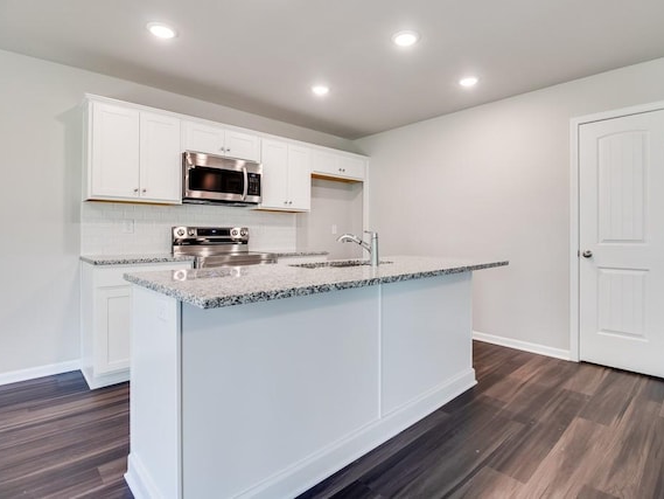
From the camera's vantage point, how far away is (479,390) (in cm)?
256

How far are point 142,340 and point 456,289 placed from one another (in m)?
1.90

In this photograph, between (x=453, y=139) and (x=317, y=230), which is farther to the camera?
(x=317, y=230)

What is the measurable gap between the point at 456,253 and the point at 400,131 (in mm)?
1662

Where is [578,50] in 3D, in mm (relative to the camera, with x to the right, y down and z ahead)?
(1771, -1425, 2593)

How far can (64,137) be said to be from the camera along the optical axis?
2983mm

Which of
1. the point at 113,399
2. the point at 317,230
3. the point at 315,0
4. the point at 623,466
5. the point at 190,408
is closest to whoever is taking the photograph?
the point at 190,408

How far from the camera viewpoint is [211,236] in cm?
369

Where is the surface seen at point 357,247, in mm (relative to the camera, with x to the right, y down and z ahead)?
(360, -32, 5089)

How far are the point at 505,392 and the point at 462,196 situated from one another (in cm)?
207

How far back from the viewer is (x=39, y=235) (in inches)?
114

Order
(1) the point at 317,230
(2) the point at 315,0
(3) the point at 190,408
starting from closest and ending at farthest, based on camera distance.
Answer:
(3) the point at 190,408 < (2) the point at 315,0 < (1) the point at 317,230

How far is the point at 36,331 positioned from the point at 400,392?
9.15 feet

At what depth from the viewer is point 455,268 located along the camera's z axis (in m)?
2.15

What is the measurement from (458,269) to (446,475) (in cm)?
106

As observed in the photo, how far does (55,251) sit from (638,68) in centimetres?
477

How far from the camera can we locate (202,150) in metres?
3.37

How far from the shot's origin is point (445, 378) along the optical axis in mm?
2415

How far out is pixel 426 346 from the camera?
7.41ft

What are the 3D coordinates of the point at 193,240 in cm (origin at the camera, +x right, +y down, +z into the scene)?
(-132, -9, 356)

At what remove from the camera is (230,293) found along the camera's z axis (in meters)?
1.18

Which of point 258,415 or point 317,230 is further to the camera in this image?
point 317,230

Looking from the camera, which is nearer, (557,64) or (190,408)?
(190,408)
